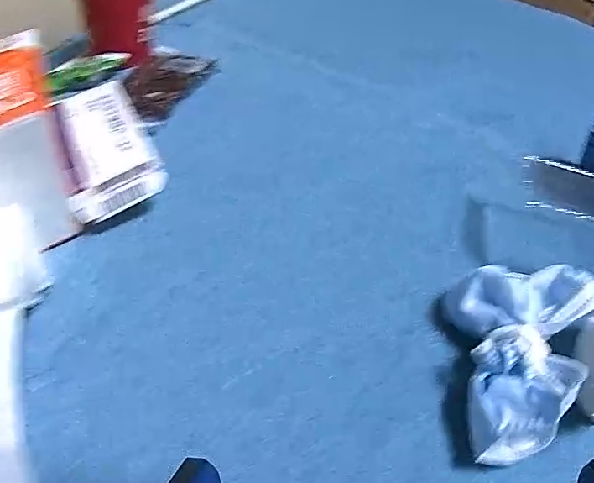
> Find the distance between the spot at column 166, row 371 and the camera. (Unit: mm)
188 mm
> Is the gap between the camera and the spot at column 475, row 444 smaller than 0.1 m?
nope
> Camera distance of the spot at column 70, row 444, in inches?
6.5 in
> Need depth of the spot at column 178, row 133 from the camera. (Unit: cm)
30.2 cm
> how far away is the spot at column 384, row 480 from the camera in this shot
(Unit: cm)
15.8 cm
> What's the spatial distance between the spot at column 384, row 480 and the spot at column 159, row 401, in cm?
8.6 cm
